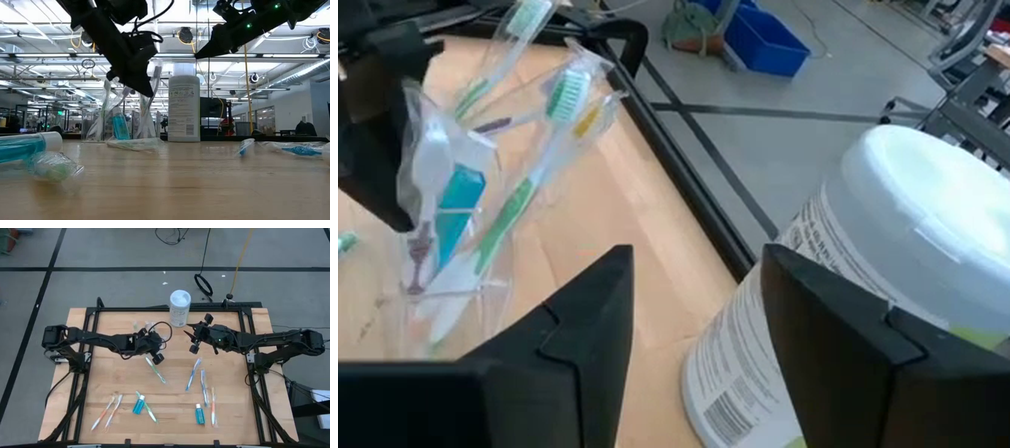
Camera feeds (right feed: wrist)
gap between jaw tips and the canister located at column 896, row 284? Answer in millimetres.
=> 126 millimetres
